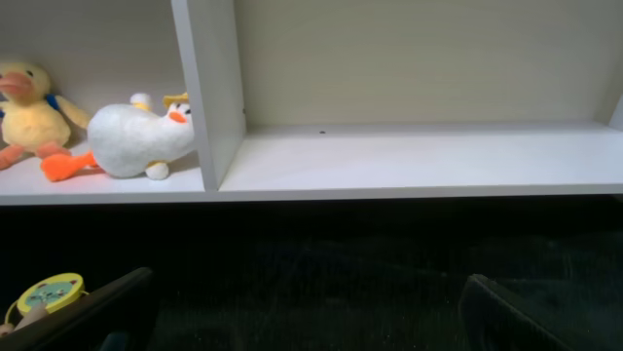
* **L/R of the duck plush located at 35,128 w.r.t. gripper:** Left.
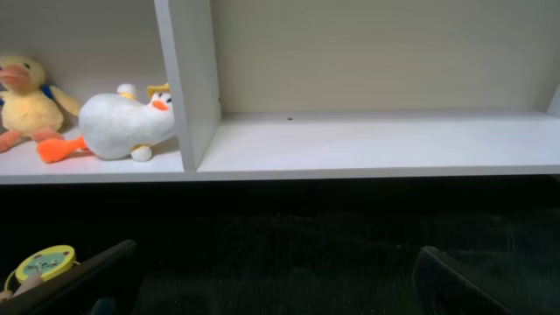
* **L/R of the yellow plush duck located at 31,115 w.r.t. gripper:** Left.
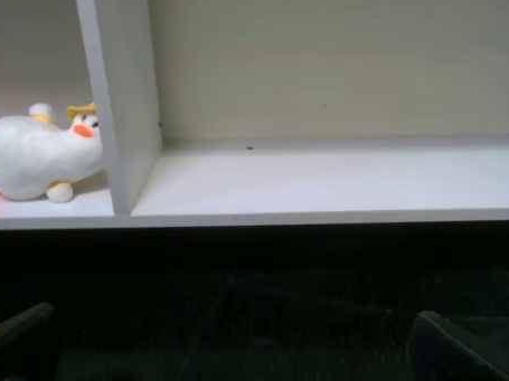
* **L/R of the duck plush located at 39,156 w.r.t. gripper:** Left.
